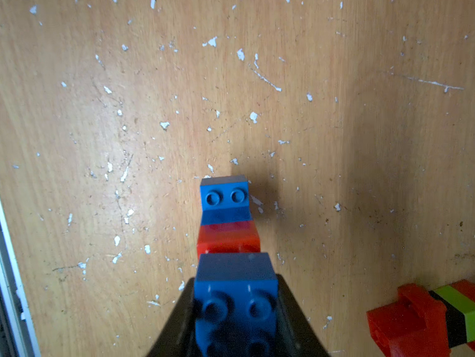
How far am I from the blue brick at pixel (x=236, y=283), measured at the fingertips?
about 1.0in
